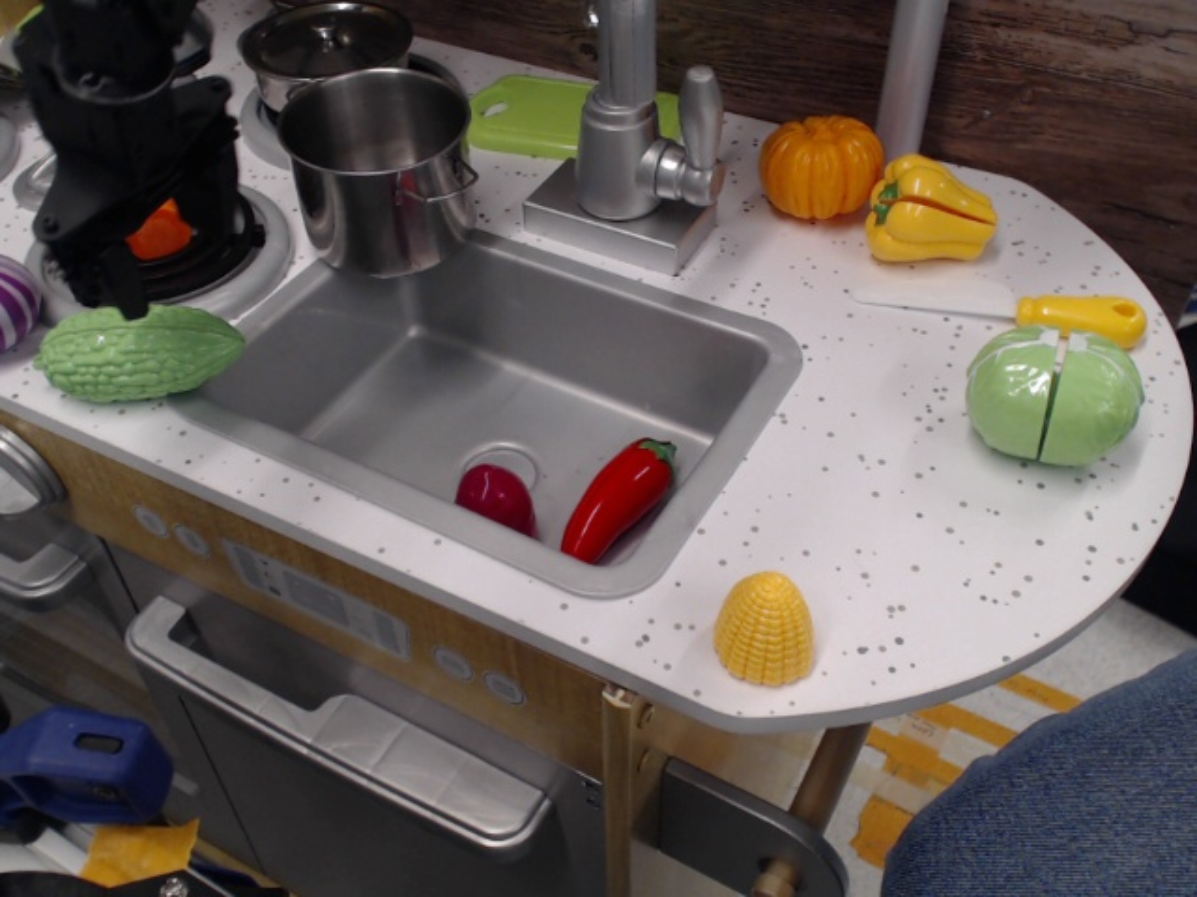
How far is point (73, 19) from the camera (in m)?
0.37
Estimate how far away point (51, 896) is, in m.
0.26
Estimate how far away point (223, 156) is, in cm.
46.3
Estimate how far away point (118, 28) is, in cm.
37.0
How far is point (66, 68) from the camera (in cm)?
38.9
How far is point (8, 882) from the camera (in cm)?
26.5
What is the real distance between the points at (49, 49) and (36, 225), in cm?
6.1
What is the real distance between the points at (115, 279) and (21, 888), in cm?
24.8
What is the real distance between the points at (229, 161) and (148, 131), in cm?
5.5
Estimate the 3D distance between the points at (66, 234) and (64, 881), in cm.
24.1
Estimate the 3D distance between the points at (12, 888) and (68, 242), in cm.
25.1
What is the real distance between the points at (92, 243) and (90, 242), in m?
0.001
